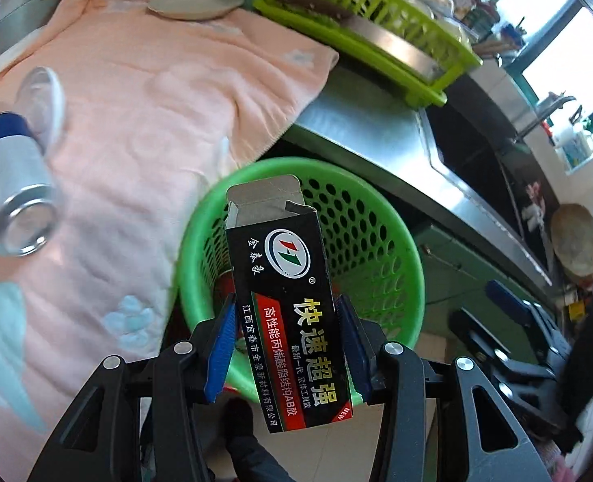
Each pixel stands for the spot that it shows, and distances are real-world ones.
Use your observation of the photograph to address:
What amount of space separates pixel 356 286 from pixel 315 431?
84.6 centimetres

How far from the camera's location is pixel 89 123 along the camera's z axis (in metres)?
0.155

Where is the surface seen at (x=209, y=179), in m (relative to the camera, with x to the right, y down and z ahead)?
(-0.077, -0.055, 0.209)

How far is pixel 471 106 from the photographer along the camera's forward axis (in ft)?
1.789

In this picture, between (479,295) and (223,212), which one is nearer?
(223,212)

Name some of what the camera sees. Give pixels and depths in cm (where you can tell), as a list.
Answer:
- black glue box (287, 299): 11.2 cm
- green perforated bin (372, 234): 33.5 cm
- silver-and-blue can (15, 202)
- pink towel (133, 108): 17.7 cm

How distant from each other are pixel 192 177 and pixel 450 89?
741mm

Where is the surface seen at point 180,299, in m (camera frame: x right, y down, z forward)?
(-0.093, 0.047, 0.182)

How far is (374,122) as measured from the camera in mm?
323

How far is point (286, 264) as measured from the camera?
116mm

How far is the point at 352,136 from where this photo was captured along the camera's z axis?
286 mm

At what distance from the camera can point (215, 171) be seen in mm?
216

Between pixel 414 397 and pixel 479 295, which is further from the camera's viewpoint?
pixel 479 295

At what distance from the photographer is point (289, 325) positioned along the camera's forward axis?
0.109 meters

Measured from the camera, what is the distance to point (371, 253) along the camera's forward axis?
34.6 cm

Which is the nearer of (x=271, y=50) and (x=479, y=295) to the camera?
(x=271, y=50)

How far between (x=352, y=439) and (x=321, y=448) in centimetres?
15.9

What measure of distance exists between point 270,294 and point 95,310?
119 millimetres
